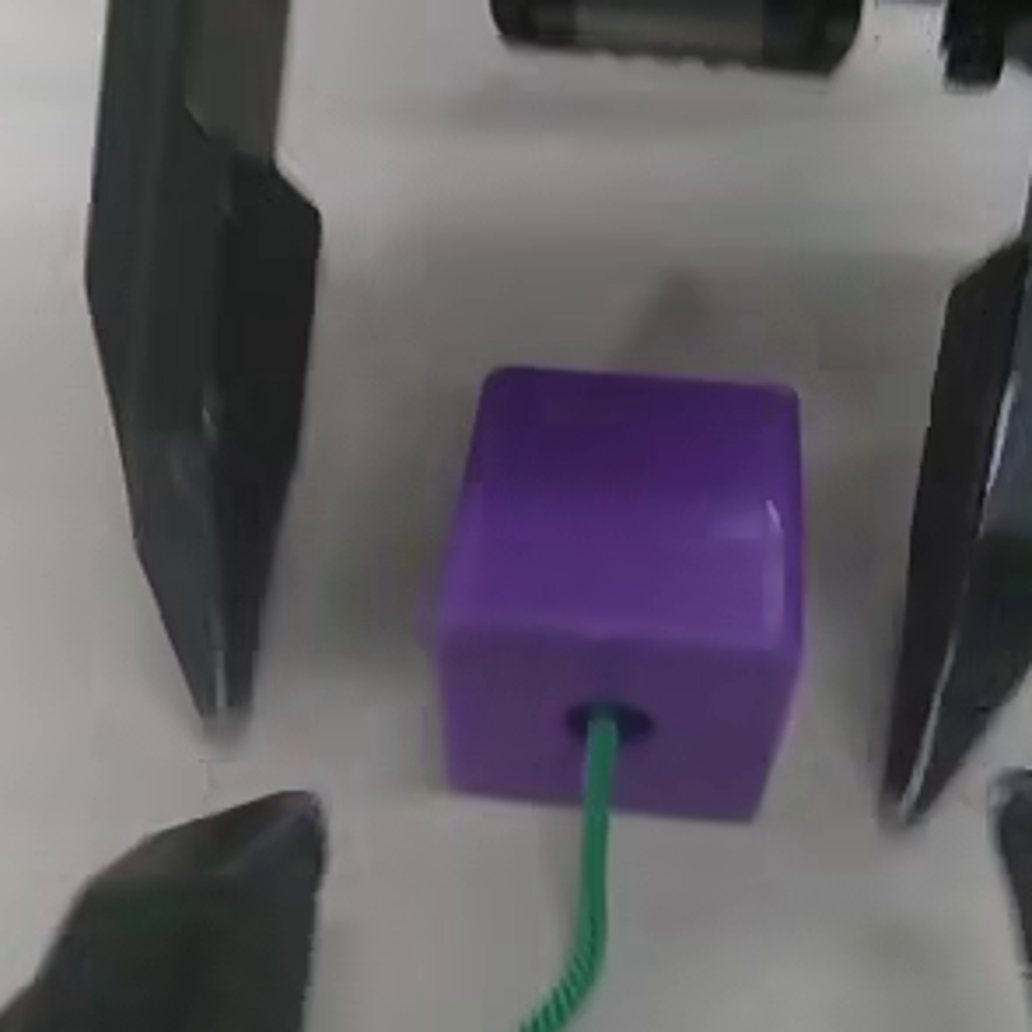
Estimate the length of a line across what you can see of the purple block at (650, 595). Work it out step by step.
Actual size ≈ 2.8 cm
Edge pixels: (441, 579), (803, 607)
Size in pixels = sqrt((803 - 441)^2 + (607 - 579)^2) = 363 px
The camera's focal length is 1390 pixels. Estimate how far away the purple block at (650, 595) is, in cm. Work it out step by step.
Depth = focal length * actual size / size in pixels = 1390 * 2.8 / 363 = 10.7 cm
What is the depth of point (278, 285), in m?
0.12
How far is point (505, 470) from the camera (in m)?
0.12
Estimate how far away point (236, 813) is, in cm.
8.8
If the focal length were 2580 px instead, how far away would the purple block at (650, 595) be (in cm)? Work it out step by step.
Depth = focal length * actual size / size in pixels = 2580 * 2.8 / 363 = 19.9 cm
